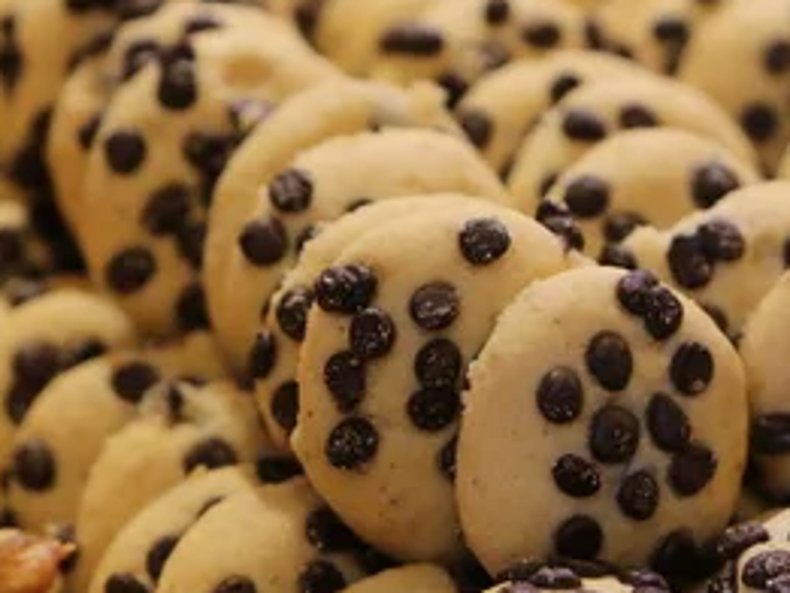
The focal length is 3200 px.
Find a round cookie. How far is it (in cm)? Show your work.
Pixel: (407, 364)
Opposite edges: (355, 527), (461, 201)
Size in pixels = √((461 - 355)² + (527 - 201)²) = 343 px
Actual size ≈ 5.2 cm
Distance from the camera = focal length × actual size / size in pixels = 3200 × 5.2 / 343 = 48.5 cm
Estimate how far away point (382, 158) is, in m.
0.521
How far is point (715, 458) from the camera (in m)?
0.488
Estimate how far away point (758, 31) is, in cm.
61.3
